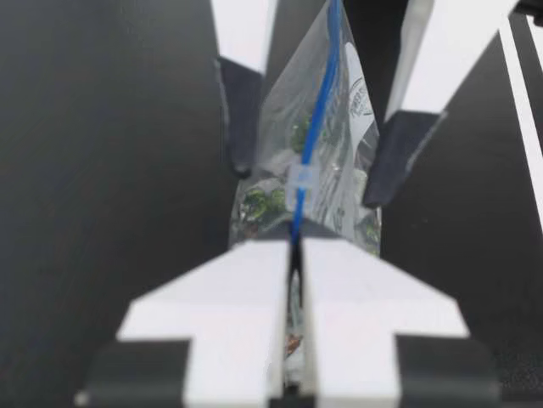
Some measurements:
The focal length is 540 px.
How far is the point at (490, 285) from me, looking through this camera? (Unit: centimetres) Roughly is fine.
The depth is 29 cm.

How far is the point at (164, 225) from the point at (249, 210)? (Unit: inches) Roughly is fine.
Straight line: 2 in.

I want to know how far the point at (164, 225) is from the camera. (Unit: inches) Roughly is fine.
Around 12 in.

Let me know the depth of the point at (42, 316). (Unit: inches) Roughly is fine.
The depth is 11 in.

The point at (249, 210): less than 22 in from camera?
yes

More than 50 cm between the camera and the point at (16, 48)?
no

